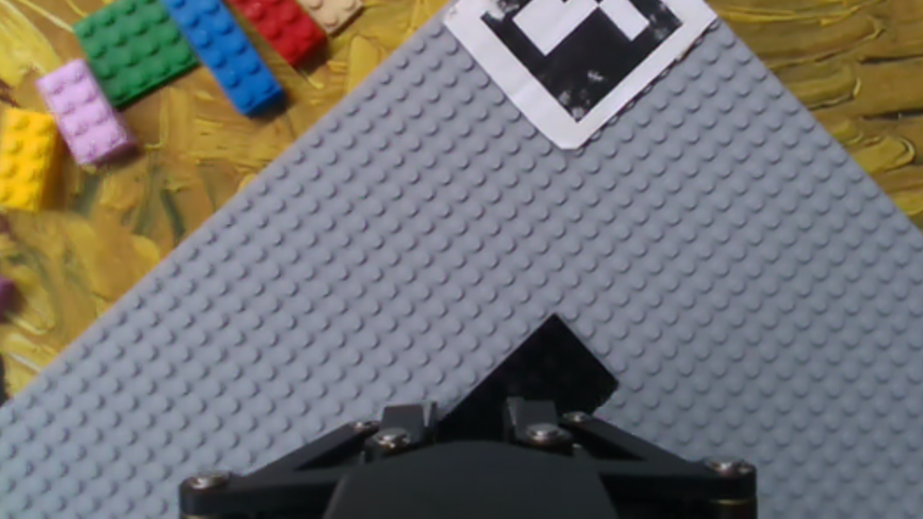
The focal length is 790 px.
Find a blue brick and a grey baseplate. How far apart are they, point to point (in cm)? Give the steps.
Blue brick: at (209, 28), depth ≈ 26.8 cm
Grey baseplate: at (806, 351), depth ≈ 27.5 cm
Offset in the image plane ≈ 23.1 cm
Depth offset = 27.5 − 26.8 = 0.7 cm
Distance = √(offset in the image plane² + depth offset²) = √(23.1² + 0.7²) = 23.1 cm
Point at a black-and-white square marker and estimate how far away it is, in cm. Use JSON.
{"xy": [579, 16], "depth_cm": 27.8}
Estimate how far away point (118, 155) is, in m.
0.275
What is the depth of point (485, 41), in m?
0.278
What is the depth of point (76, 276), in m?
0.273
